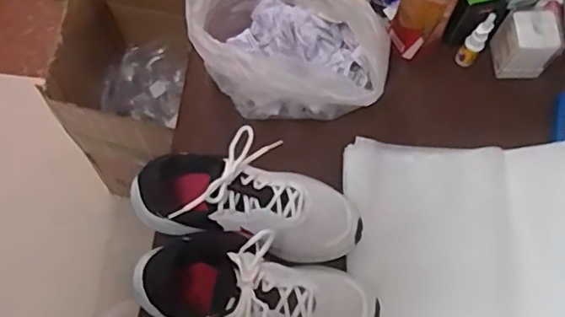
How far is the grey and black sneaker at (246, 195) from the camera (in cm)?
68.9
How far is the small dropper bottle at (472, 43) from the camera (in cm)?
79.3
